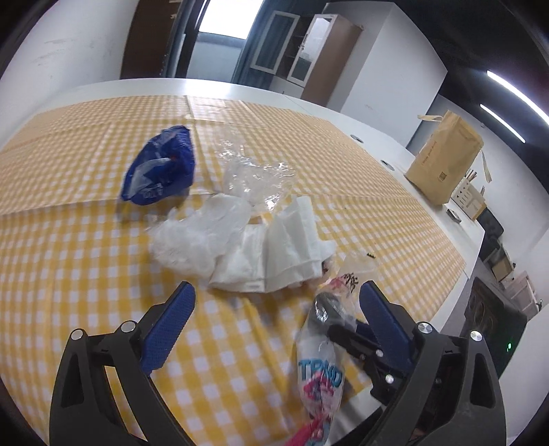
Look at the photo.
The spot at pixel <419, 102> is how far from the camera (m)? It's 2.264 m away.
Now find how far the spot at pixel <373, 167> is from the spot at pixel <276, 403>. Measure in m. I'd say 0.651 m.
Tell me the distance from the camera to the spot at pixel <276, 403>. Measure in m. Close to 0.121 m.
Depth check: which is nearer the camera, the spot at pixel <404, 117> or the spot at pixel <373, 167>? The spot at pixel <373, 167> is nearer.
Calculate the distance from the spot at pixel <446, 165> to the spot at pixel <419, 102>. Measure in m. 2.914 m or so.
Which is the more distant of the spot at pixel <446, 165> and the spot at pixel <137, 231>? The spot at pixel <446, 165>.
